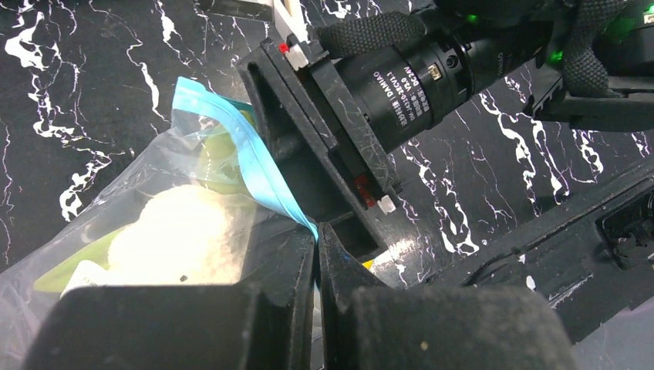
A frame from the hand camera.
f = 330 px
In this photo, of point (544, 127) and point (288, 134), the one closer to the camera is point (288, 134).
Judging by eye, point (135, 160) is 30.6cm from the camera.
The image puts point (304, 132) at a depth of 13.1cm.
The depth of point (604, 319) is 39.8cm.
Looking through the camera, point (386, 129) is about 15.5cm away.
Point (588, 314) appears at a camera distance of 39.3cm.
